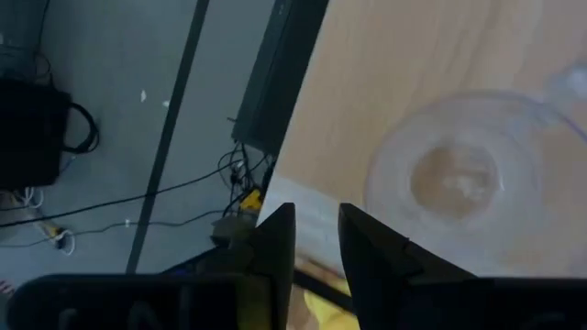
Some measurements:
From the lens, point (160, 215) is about 160.5 cm away.
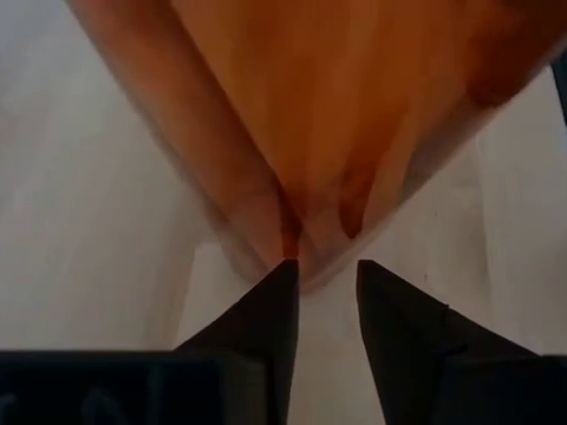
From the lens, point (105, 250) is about 18.6 cm away.
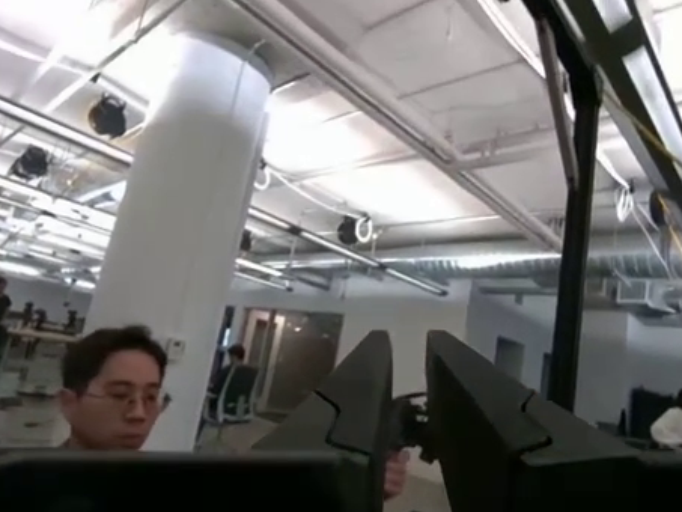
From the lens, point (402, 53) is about 284.4 cm away.
